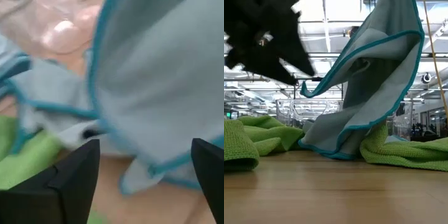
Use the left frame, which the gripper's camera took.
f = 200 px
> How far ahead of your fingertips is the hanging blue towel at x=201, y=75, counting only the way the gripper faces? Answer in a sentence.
The forward offset of the hanging blue towel at x=201, y=75 from the gripper's fingertips along the tool axis is 4.6 centimeters.
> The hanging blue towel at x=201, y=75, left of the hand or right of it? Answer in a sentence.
The hanging blue towel at x=201, y=75 lies to the gripper's right.
